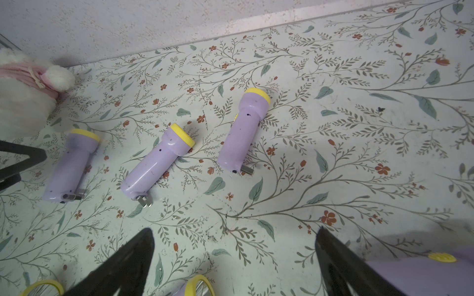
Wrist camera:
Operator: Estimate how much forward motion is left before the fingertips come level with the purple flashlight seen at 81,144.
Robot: Roughly 21.0 centimetres ahead of the tips.
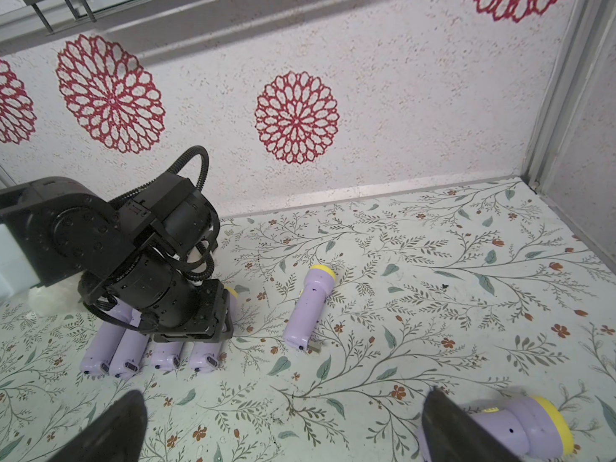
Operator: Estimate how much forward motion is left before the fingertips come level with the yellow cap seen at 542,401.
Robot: Roughly 11.4 centimetres ahead of the tips.
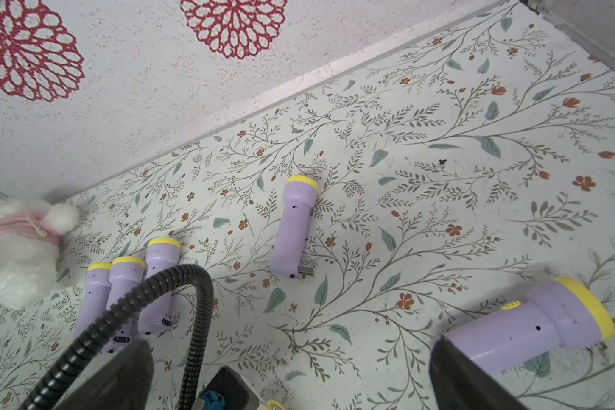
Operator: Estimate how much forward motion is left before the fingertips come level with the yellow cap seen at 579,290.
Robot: Roughly 10.1 centimetres ahead of the tips.
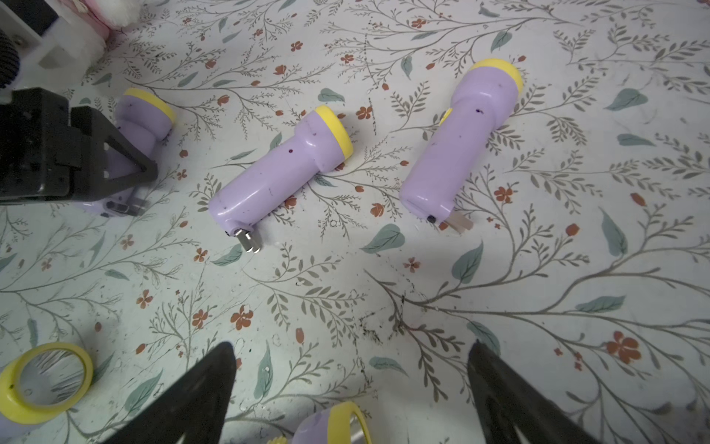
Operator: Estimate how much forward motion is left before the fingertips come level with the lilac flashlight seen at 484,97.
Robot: Roughly 13.7 centimetres ahead of the tips.
